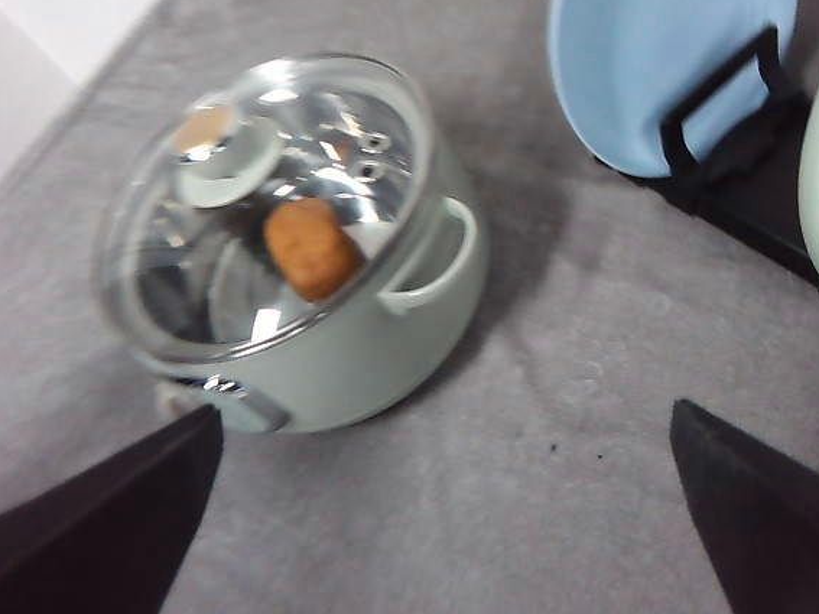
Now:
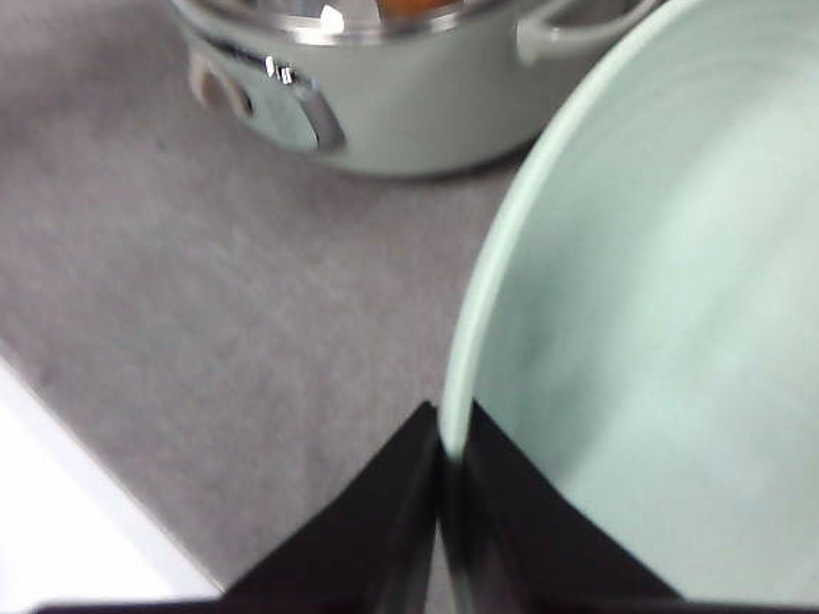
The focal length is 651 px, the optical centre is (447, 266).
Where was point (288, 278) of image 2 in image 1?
[281, 543]
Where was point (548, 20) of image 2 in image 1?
[404, 282]
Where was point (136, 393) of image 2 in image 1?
out of view
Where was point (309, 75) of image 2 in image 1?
[240, 380]
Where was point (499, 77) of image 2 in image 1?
[385, 332]
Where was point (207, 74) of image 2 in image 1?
[171, 399]
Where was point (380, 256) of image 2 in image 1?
[354, 499]
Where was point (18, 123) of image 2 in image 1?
[52, 471]
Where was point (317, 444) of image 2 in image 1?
out of view
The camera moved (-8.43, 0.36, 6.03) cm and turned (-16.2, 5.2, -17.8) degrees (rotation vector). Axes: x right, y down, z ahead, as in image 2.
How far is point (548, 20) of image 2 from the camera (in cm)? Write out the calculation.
Same point in image 1: (404, 282)
Lens distortion: small
Without the rotation = (404, 282) rotated by (16.2, -5.2, 17.8) degrees = (368, 72)
Disparity in x = 368 - 548 = -180 px
Pixels from centre = 368 - 447 = -79 px
Depth = (focal length * move right - pixels from centre * move ahead) / disparity = (651 * (-8.43) - (-79) * 6.03) / (-180) = (-5487.93 - (-476.37)) / (-180) = -5011.56 / (-180) = 27.8 cm
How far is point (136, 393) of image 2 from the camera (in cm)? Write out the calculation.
Same point in image 1: out of view, so can't triangulate
Depth ~ 36.4 cm
